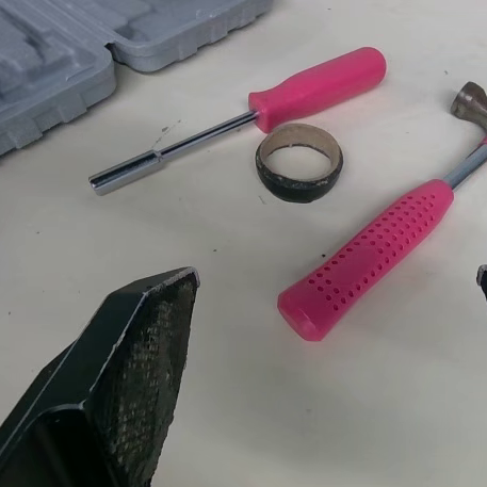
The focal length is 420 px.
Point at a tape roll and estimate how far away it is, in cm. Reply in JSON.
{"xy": [290, 135], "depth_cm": 21.2}
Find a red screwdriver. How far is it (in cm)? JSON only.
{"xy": [333, 82], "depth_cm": 22.4}
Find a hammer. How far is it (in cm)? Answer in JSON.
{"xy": [318, 301], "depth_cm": 15.8}
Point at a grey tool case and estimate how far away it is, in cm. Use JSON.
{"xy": [36, 59], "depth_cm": 21.9}
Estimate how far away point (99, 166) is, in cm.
20.0
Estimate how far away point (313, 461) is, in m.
0.138
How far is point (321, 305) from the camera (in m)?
0.158
